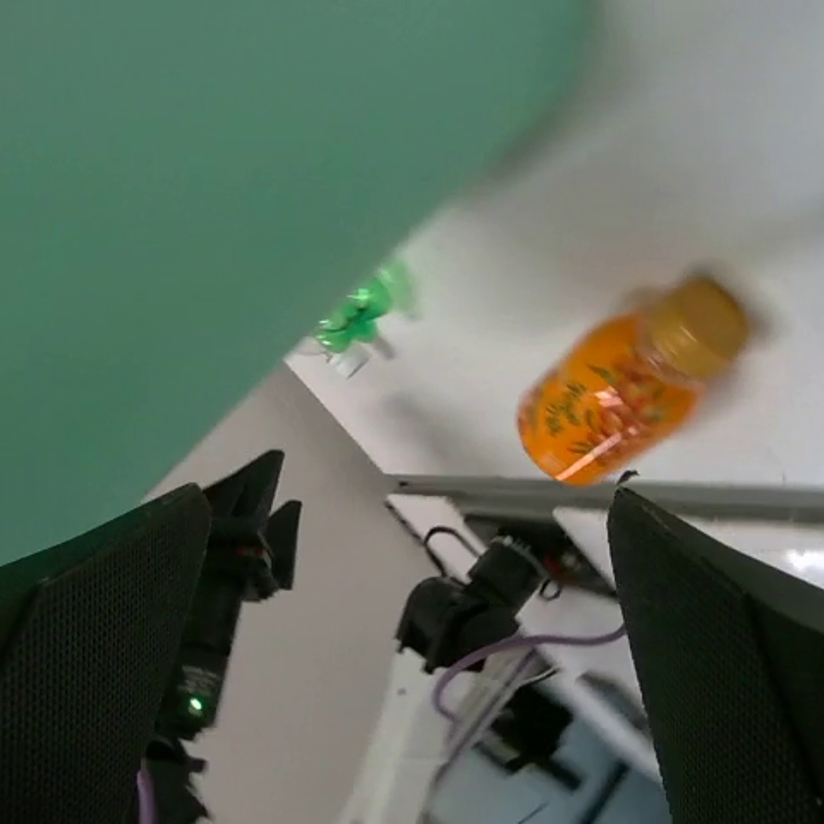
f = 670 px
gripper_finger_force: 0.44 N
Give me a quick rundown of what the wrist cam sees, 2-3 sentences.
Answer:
A bottle with an orange label and a yellow-orange cap lies on a white surface, with a small shiny green item farther off. A big, blurry green shape blocks the upper left, and dark textured gripper fingers show at the lower left and right. Black robot-like hardware and a purple cable are visible past the edge of the surface.
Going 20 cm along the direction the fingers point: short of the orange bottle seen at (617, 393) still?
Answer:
No
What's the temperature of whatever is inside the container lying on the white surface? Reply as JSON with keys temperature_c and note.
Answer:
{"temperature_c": null, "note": "can't tell from a photo"}
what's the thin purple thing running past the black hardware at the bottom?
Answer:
a purple cable
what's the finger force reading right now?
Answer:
0.44 N
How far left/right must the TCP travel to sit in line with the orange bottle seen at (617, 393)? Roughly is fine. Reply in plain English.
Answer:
For the orange bottle seen at (617, 393): 9 cm to the right.
